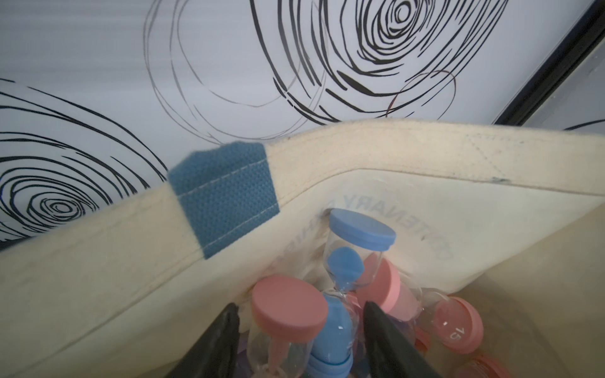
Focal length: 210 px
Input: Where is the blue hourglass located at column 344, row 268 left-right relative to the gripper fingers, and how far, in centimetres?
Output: right: 3.0 centimetres
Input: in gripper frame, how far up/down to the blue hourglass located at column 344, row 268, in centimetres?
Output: down: 2.4 centimetres
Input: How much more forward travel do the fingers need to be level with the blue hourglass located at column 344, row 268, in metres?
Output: approx. 0.046 metres
